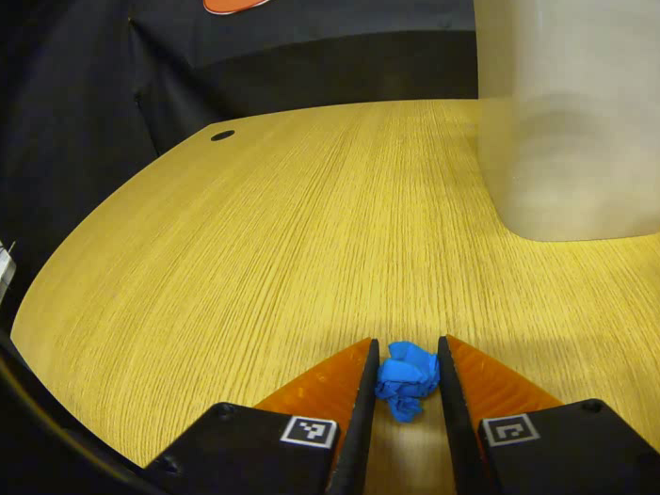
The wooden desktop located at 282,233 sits 24.9 centimeters from the camera.
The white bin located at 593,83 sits 9.0 centimeters from the camera.
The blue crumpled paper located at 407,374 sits 11.9 centimeters from the camera.
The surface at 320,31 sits 45.7 centimeters from the camera.
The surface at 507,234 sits 19.5 centimeters from the camera.
